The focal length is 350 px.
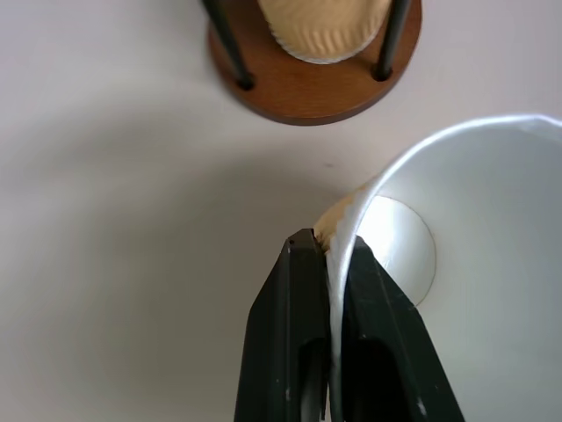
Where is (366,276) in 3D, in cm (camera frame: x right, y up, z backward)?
(1.6, -1.2, -6.6)

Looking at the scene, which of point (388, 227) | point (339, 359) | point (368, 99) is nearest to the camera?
point (339, 359)

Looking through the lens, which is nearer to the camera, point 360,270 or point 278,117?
point 360,270

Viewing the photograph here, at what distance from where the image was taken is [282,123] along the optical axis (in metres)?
0.192

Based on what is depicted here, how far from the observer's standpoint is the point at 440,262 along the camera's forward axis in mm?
138

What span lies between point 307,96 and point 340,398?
6.08 inches

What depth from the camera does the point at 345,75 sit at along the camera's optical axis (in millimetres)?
182

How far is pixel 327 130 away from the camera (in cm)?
19.0

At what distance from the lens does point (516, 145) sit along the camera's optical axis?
6.8 cm

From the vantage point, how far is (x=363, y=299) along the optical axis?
62mm

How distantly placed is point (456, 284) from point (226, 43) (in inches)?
5.52

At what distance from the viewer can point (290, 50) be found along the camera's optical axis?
0.181 m

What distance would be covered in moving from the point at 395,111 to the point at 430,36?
0.048 metres

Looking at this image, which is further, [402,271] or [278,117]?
[278,117]

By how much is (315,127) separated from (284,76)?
31 millimetres

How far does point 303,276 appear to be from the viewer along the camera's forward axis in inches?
2.63

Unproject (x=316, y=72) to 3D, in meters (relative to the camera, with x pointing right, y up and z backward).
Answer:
(0.019, 0.075, -0.184)

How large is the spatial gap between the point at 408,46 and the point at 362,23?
0.043 meters

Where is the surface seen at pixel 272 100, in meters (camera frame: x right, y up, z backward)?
(-0.005, 0.060, -0.185)

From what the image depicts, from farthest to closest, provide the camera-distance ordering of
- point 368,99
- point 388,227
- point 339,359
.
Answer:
point 368,99
point 388,227
point 339,359

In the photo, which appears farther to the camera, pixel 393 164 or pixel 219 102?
pixel 219 102

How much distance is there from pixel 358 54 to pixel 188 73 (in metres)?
0.095

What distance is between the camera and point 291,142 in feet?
0.625
